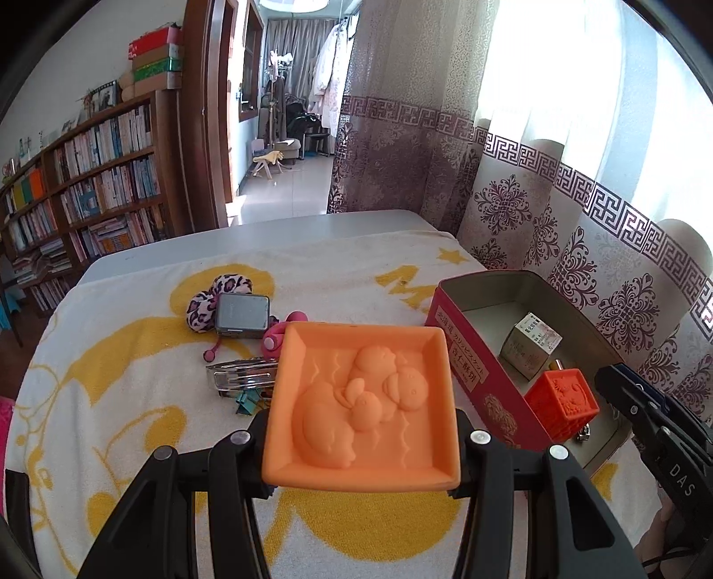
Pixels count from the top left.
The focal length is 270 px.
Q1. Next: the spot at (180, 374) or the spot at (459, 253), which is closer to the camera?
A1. the spot at (180, 374)

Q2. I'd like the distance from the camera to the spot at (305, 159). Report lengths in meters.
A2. 3.67 m

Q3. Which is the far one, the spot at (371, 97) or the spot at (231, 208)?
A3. the spot at (231, 208)

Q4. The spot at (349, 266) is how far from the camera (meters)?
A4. 0.39 m

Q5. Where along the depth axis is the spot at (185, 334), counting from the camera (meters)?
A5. 0.27 m

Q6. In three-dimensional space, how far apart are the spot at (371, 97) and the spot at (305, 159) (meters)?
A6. 3.88 m

